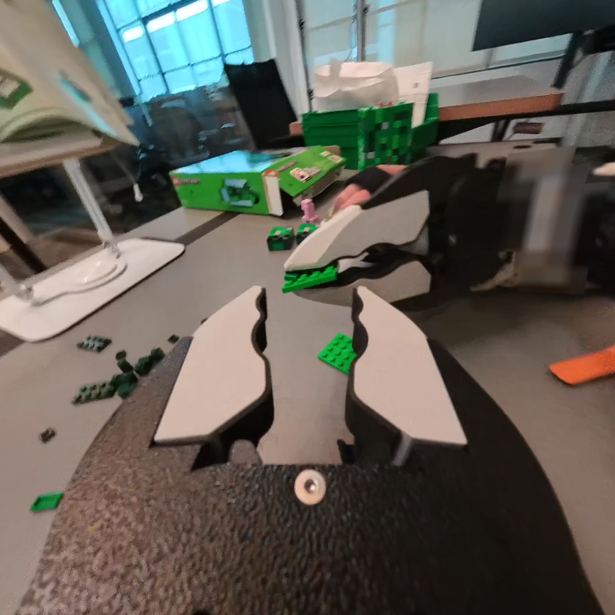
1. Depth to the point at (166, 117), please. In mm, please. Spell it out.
three thousand fifty-two millimetres
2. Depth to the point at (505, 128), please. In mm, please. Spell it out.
two thousand one hundred twenty-six millimetres
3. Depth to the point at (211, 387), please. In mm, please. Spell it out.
seventy-four millimetres
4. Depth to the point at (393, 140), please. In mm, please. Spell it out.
three hundred fifty-one millimetres
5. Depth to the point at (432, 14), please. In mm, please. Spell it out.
two thousand eight hundred forty-eight millimetres
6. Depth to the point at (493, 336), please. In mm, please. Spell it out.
two hundred twelve millimetres
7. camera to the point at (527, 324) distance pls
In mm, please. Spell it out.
two hundred sixteen millimetres
